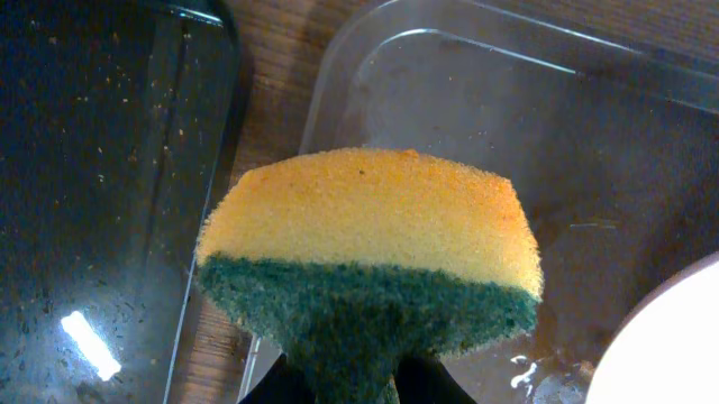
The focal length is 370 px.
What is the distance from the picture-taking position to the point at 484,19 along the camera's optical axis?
160 mm

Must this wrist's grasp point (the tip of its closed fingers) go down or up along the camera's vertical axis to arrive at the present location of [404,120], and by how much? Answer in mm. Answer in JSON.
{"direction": "up", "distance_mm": 72}

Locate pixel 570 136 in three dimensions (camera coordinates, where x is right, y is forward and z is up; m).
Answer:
(0.098, 0.171, 0.031)

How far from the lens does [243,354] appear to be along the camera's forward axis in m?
0.194

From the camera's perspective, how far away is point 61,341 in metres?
0.192

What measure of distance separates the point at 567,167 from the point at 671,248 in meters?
0.069

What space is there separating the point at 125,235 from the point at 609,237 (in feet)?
0.791

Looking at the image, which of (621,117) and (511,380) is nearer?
(621,117)

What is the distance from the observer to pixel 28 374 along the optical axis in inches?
7.68

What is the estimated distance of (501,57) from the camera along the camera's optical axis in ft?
0.542

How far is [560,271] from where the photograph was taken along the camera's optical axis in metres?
0.182

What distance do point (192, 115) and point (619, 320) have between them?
0.777ft

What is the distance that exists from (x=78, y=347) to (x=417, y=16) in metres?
0.239

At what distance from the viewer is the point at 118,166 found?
17.5cm

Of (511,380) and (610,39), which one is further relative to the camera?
(511,380)

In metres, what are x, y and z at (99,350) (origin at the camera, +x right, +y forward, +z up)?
(-0.139, 0.192, -0.079)

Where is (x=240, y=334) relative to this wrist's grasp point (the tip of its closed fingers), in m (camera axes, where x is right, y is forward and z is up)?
(-0.062, 0.097, -0.036)

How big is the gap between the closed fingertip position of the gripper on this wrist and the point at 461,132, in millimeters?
112

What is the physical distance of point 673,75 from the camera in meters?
0.164

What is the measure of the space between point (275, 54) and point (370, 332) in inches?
5.60

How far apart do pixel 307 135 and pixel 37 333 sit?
17.9cm

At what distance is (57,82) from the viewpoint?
0.169m

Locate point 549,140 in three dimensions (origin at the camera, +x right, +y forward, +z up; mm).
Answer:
(89, 171, 29)

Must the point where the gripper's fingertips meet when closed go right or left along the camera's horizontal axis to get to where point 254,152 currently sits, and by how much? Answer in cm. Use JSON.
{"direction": "left", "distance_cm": 5.0}

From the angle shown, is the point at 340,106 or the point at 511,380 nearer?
the point at 340,106
